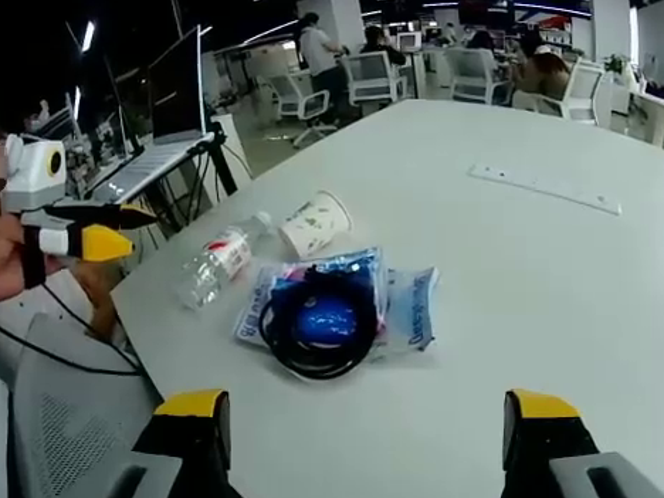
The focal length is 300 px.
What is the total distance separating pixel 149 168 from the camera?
19.78 inches

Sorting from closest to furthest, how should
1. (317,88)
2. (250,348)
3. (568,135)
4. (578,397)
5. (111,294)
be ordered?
(578,397) < (250,348) < (111,294) < (568,135) < (317,88)

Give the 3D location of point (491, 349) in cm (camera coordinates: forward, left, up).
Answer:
(23.3, -14.4, -9.1)

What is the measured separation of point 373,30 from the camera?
252.3 centimetres

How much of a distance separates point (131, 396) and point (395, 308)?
32.8 centimetres

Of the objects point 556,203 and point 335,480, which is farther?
point 556,203

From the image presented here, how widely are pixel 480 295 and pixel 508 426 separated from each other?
0.734 feet

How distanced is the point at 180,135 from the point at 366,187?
0.437m

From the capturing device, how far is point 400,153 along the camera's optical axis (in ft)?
2.012

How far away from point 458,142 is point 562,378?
571 millimetres

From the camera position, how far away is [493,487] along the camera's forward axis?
5.53 inches

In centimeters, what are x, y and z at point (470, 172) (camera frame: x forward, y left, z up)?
(49.6, -25.0, 14.3)

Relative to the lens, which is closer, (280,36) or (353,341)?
(353,341)

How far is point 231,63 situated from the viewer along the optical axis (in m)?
4.715

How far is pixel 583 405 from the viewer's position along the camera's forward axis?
0.519ft

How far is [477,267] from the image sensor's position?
316mm

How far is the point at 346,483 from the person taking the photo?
0.175 meters

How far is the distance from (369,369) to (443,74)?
5.611m

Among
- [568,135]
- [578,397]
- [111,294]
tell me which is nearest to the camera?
[578,397]

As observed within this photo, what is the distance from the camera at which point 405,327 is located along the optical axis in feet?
0.861

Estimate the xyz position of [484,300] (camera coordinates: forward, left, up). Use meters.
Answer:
(0.278, -0.157, -0.052)

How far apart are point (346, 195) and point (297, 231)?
0.178 m

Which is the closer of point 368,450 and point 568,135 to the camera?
point 368,450
